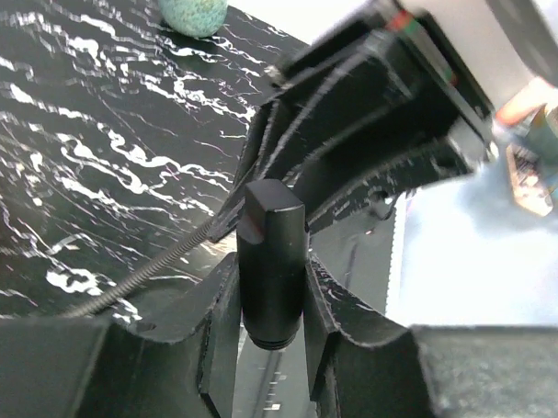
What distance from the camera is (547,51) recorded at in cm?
10.6

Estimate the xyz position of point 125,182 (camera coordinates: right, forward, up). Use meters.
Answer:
(-0.181, 0.420, 0.031)

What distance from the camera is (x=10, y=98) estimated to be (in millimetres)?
425

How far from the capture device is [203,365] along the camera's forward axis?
6.1 cm

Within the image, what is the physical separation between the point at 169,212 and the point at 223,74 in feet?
0.875

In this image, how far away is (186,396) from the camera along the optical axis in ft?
0.188

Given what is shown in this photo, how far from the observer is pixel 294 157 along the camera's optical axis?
15.3cm

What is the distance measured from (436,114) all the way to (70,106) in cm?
45.9

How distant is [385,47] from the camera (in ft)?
0.380

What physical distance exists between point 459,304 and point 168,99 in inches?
19.48

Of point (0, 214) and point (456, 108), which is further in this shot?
point (0, 214)

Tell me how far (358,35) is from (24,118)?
0.432m

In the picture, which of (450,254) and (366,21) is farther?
(450,254)

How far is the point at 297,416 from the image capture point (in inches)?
13.83

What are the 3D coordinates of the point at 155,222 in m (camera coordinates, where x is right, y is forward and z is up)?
(-0.140, 0.406, -0.016)

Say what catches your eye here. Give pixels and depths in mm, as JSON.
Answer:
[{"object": "thin ribbed hose", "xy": [155, 267], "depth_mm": 372}, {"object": "short black fitting", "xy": [273, 254], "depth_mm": 115}]

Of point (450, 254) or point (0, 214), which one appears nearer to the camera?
point (0, 214)

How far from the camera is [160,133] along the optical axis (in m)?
0.471
